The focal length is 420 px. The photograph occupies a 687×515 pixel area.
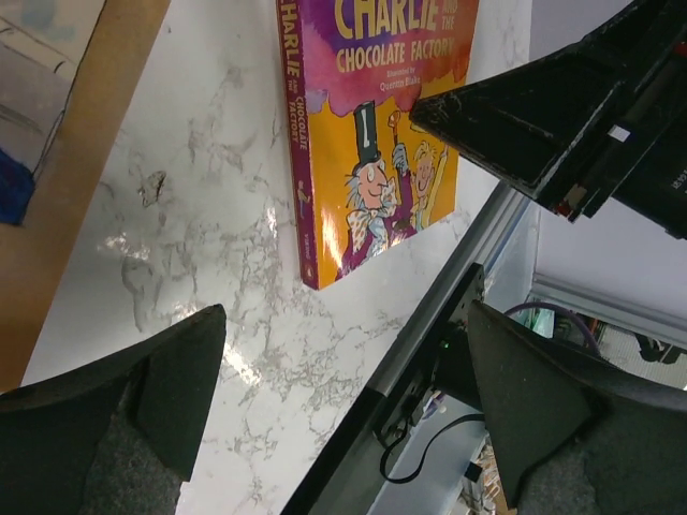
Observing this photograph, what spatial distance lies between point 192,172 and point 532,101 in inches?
5.81

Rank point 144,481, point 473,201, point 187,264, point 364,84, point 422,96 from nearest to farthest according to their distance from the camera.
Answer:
1. point 144,481
2. point 187,264
3. point 364,84
4. point 422,96
5. point 473,201

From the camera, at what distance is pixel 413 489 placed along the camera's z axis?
1.686 feet

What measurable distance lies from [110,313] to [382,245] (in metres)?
0.143

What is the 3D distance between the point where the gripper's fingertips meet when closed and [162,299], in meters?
0.069

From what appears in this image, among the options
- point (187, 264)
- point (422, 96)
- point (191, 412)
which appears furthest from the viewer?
point (422, 96)

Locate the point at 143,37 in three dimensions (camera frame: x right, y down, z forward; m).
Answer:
(-0.050, -0.054, 0.101)

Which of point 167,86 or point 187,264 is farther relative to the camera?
point 187,264

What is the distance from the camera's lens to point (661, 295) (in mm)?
595

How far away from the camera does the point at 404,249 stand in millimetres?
303

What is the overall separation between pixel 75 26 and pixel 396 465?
1.444ft

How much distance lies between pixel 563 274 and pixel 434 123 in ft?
1.854

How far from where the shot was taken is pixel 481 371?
5.19 inches

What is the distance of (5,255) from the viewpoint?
92 millimetres

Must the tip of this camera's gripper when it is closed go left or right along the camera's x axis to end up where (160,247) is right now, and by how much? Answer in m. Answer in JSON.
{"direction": "left", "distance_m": 0.066}

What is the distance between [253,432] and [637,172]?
0.232 m

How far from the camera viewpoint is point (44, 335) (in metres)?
0.127

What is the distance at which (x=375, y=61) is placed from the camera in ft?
0.608

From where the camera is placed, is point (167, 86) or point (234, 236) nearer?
point (167, 86)

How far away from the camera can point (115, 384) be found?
80 mm

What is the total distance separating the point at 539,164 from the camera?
7.18 inches

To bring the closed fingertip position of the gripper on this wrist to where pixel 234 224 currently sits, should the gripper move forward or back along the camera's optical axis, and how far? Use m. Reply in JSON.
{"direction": "forward", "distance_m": 0.024}

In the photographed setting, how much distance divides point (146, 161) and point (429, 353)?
309 mm

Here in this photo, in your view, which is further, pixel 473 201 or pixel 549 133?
pixel 473 201

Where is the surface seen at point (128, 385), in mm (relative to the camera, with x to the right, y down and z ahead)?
(-44, 25, 83)

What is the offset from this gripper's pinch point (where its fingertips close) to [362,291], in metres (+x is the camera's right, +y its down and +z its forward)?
(0.010, 0.002, 0.124)

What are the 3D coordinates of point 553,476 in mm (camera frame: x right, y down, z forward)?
(42, 45, 85)
